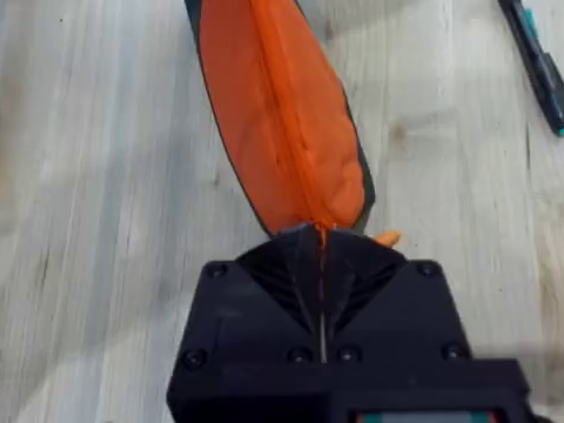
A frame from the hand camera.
which nearer the bag located at column 279, row 118 vs the pen located at column 537, row 65: The bag.
which nearer point column 544, row 295 vs point column 25, row 196: Point column 544, row 295.
point column 107, row 334 observed depth: 30.6 centimeters.
